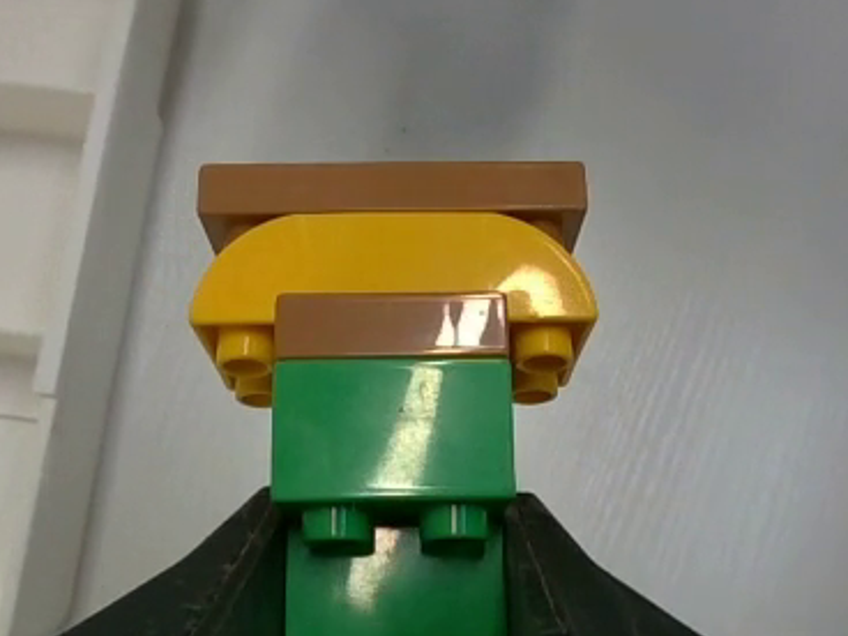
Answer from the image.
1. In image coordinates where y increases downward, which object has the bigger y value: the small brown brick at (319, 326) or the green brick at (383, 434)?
the green brick
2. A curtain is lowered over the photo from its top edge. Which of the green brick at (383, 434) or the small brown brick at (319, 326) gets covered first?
the small brown brick
